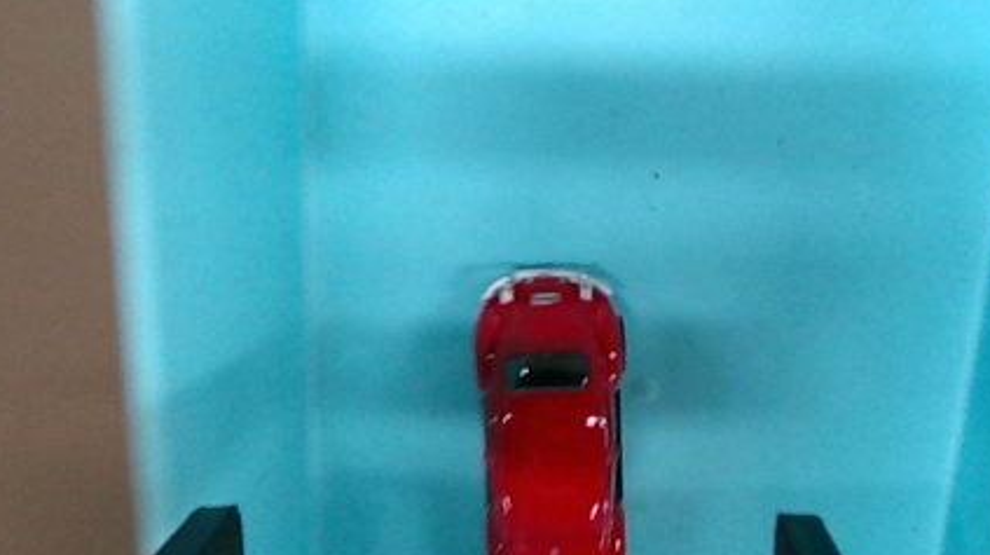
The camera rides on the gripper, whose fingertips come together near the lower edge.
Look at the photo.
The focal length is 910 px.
Query: For this image, determine the depth of the toy. Reply in plain English.
Result: Roughly 25.4 cm.
